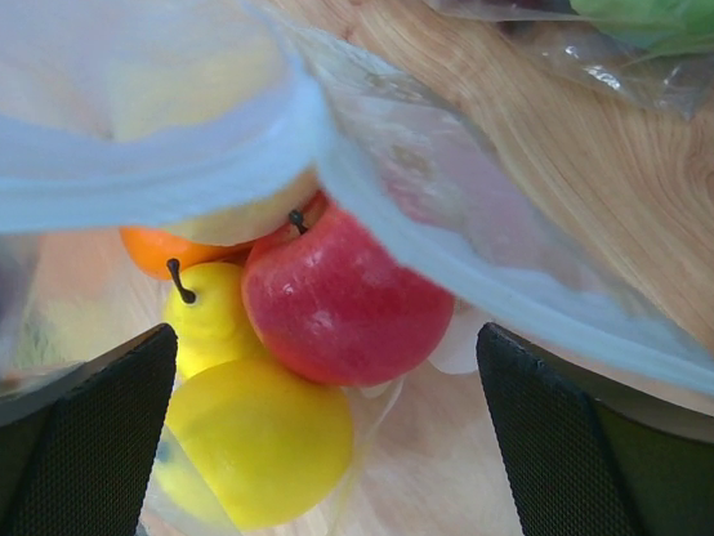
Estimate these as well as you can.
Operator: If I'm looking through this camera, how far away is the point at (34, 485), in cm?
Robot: It's roughly 7.6 cm from the lens.
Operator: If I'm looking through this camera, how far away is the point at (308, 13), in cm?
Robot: It's roughly 29.6 cm from the lens.
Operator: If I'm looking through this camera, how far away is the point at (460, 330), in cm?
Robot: It's roughly 25.6 cm from the lens.
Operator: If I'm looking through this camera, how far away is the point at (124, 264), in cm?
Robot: It's roughly 29.5 cm from the lens.
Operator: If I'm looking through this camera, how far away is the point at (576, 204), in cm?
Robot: It's roughly 25.5 cm from the lens.
